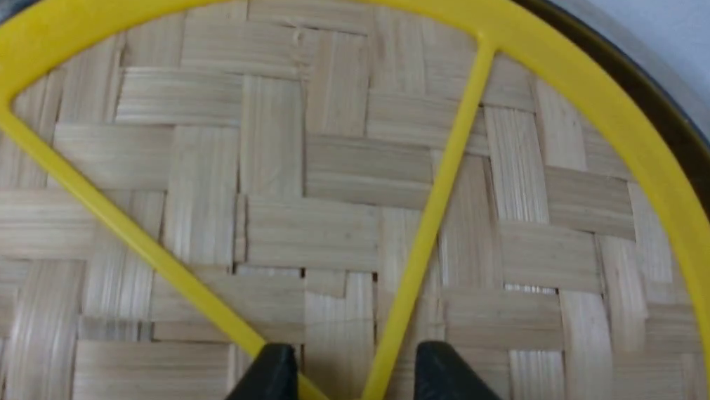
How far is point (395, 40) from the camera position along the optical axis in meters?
0.143

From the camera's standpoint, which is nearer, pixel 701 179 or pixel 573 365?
pixel 573 365

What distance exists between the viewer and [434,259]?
0.415 feet

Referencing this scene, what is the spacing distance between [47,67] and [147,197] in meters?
0.035

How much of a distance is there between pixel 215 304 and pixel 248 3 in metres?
0.067

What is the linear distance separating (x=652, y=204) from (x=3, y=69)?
0.140 m

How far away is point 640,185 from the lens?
0.146 meters

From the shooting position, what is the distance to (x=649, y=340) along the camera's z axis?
0.442 ft

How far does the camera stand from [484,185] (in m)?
0.135

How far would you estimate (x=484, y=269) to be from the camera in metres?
0.129

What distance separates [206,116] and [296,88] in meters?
0.019

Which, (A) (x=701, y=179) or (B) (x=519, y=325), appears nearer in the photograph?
(B) (x=519, y=325)

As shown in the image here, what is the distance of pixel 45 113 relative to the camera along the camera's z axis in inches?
4.99

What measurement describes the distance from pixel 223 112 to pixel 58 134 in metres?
0.033

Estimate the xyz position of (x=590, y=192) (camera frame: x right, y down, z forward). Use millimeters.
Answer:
(51, -2, 141)

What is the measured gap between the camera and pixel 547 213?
13.7 centimetres

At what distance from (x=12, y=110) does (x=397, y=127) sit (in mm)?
77

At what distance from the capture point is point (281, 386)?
0.321ft

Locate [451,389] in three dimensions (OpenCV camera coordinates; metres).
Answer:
(0.014, 0.028, 0.095)

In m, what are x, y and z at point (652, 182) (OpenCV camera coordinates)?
(0.067, -0.004, 0.148)
